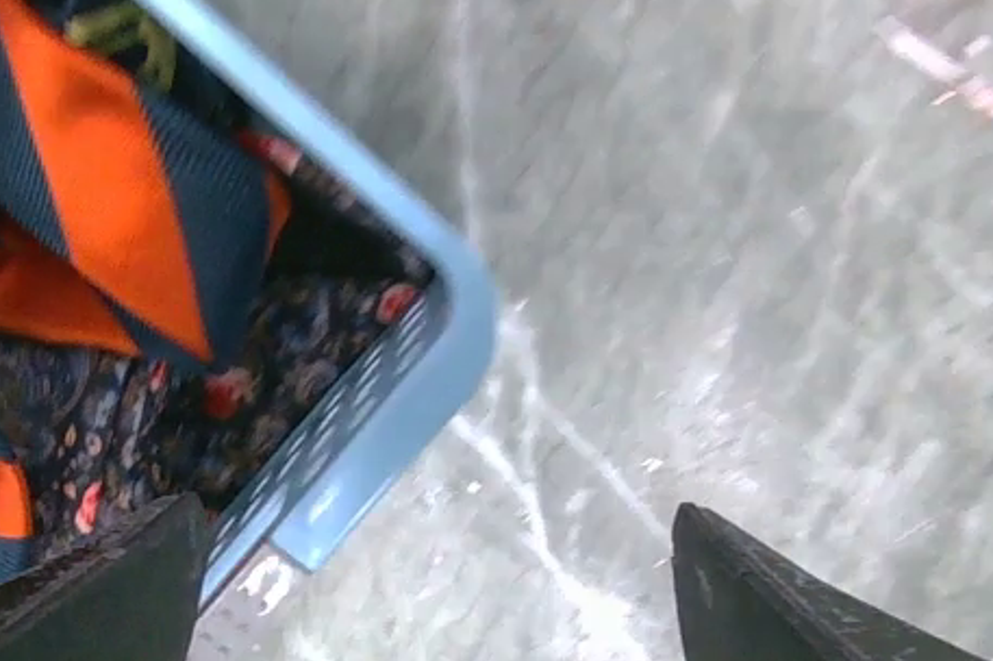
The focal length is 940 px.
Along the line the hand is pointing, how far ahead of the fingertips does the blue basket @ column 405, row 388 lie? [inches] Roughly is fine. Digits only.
1
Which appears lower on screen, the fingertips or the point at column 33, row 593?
the point at column 33, row 593
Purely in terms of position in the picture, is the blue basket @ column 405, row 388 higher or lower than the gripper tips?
higher
